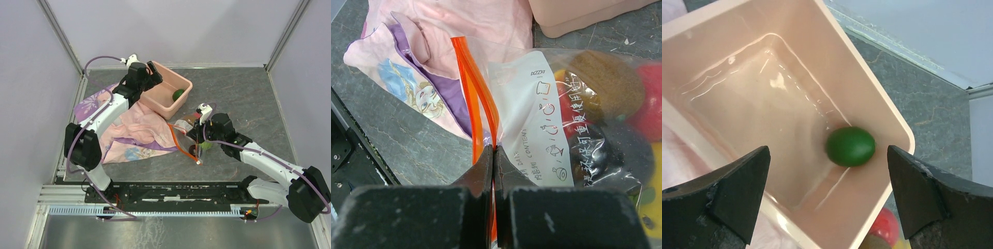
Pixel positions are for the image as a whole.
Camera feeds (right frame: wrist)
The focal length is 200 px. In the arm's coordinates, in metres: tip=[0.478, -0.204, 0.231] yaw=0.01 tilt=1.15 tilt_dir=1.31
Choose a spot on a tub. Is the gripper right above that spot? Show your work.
Tub: at (724, 30)
Where the gripper would land: (763, 158)
Offset right in the image ≈ -0.075 m
Offset up in the image ≈ 0.132 m
Image right, in the arm's axes = (cos(yaw), sin(yaw)) = (cos(0.01), sin(0.01)) = (1.000, 0.010)
Image up, in the arm's axes = (-sin(yaw), cos(yaw)) = (-0.010, 1.000)
Move = offset right × image right + offset up × image up = -0.075 × (1.000, 0.010) + 0.132 × (-0.010, 1.000) = (-0.076, 0.131) m
Target = tip + move = (0.478, -0.204) + (-0.076, 0.131) = (0.402, -0.073) m
Distance to move = √((-0.076)² + 0.131²) = 0.151 m
Lined up (within 0.02 m)? 0.151 ≥ 0.02, so no
